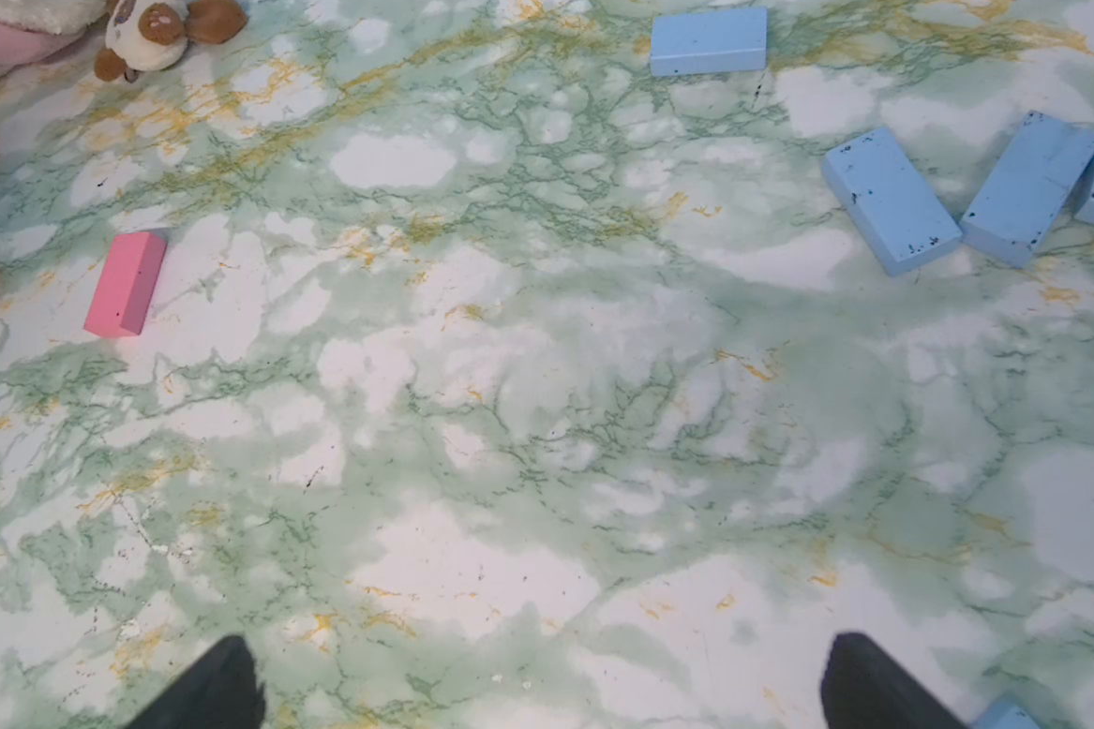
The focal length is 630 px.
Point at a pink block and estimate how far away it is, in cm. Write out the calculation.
Pixel: (130, 271)
Edges: (110, 337), (142, 233)
Size in pixels = √((142 − 110)² + (337 − 233)²) = 109 px
Physical size ≈ 6.3 cm
Distance = focal length × physical size / size in pixels = 630 × 6.3 / 109 = 36.4 cm
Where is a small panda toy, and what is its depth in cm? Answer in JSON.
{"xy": [156, 22], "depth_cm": 43.6}
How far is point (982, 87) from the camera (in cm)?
30.2
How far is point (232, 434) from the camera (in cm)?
33.2
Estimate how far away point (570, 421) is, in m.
0.29
